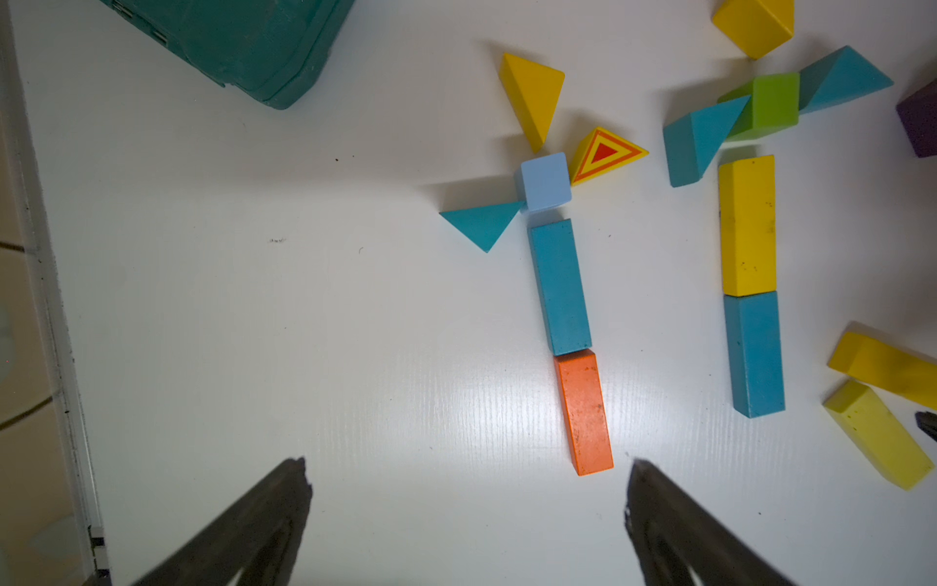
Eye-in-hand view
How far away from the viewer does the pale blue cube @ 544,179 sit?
21.2 cm.
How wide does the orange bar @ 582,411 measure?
3.1 cm.
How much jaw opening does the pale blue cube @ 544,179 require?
3.4 cm.
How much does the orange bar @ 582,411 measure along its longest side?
9.2 cm.
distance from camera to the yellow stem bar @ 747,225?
23.4 cm.
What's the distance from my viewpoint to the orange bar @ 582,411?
24.8 cm.
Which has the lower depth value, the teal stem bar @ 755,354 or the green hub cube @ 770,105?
The green hub cube.
